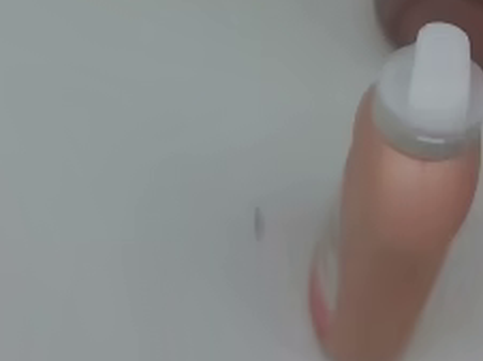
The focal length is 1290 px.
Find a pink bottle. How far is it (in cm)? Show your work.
Location: (409, 186)
Opposite edges: (344, 181), (465, 216)
Size in the image = √((465 − 344)² + (216 − 181)²) = 126 px
Actual size ≈ 3.2 cm
Distance from the camera = focal length × actual size ÷ size in the image = 1290 × 3.2 ÷ 126 = 32.8 cm
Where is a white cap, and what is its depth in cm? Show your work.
Location: (432, 90)
Opposite edges: (408, 48), (469, 133)
Size in the image = √((469 − 408)² + (133 − 48)²) = 105 px
Actual size ≈ 2.6 cm
Distance from the camera = focal length × actual size ÷ size in the image = 1290 × 2.6 ÷ 105 = 31.9 cm
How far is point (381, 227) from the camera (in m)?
0.338
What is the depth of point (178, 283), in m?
0.412
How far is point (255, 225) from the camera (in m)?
0.426
